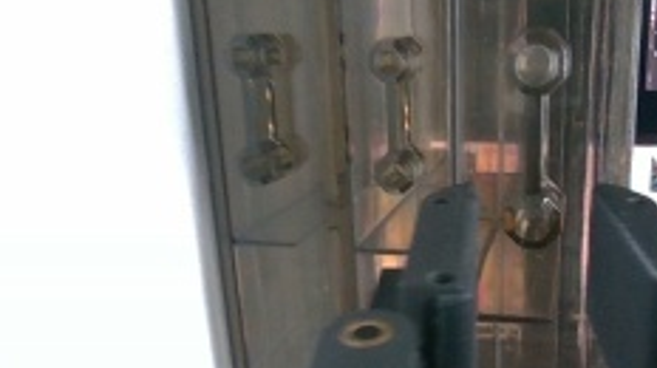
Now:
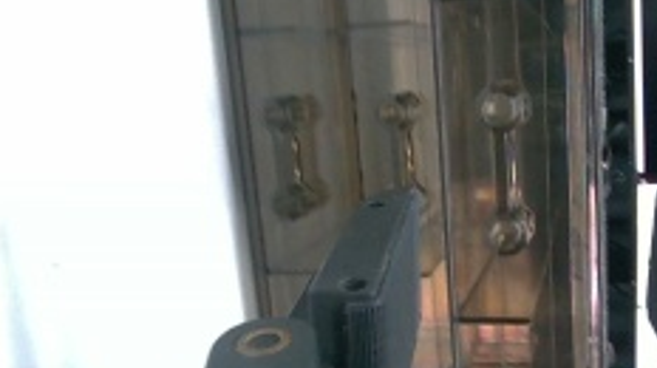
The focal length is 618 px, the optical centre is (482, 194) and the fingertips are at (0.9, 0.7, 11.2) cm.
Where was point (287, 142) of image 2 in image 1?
[259, 91]
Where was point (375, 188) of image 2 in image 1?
[362, 149]
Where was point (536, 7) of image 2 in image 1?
out of view
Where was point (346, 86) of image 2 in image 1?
[333, 25]
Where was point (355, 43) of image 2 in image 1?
out of view
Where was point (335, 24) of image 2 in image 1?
out of view
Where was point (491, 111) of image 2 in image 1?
[523, 67]
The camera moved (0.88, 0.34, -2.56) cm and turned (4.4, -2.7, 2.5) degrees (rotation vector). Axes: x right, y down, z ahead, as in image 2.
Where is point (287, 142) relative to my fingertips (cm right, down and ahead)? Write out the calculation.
Same point in image 1: (259, 91)
Lens distortion: small
Corrected for the turn = (259, 91) rotated by (-4.4, 2.7, -2.5) degrees = (290, 149)
Shift in y = 149 - 142 = 7 px, too small to triangulate
Estimated depth ≈ 17.6 cm
Right of the camera = (x - centre x) * depth / focal length = (287 - 482) * 17.6 / 618 = -5.6 cm
Down from the camera = (y - centre y) * depth / focal length = (142 - 194) * 17.6 / 618 = -1.5 cm
Offset = (right, down, depth) - fingertips = (-5.6, -1.5, 17.6) - (0.9, 0.7, 11.2) = (-6.5, -2.2, 6.4) cm
Between the fingers? no
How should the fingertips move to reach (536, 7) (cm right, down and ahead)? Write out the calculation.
Same point in image 1: out of view, so can't triangulate
Estimated depth ≈ 13.4 cm
Right of the camera = (x - centre x) * depth / focal length = (536 - 482) * 13.4 / 618 = 1.2 cm
Down from the camera = (y - centre y) * depth / focal length = (7 - 194) * 13.4 / 618 = -4.1 cm
Offset = (right, down, depth) - fingertips = (1.2, -4.1, 13.4) - (0.9, 0.7, 11.2) = (0.3, -4.8, 2.2) cm
Between the fingers? no
